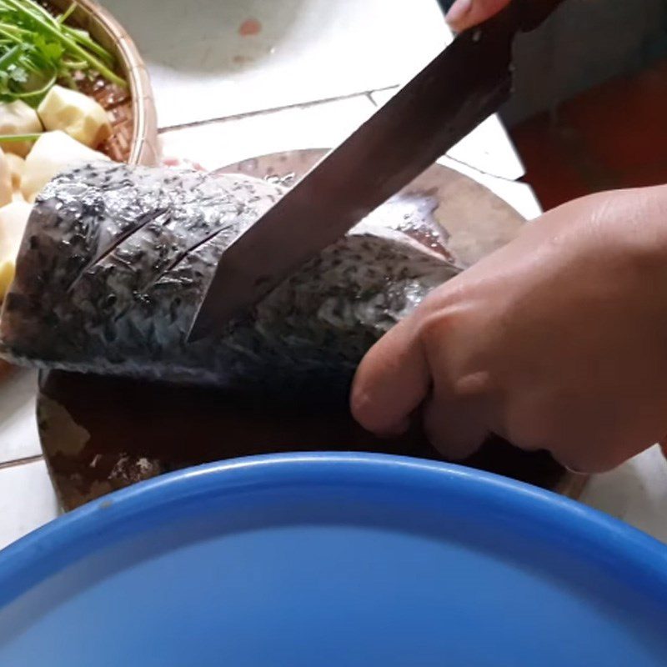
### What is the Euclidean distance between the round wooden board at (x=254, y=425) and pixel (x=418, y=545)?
The direct distance between the round wooden board at (x=254, y=425) and pixel (x=418, y=545) works out to 176 mm.

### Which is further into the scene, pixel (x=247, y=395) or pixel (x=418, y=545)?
Of pixel (x=247, y=395) and pixel (x=418, y=545), the one with the larger depth is pixel (x=247, y=395).

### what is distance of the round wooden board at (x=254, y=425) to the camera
The estimated depth of the round wooden board at (x=254, y=425) from the camera is 767 mm.

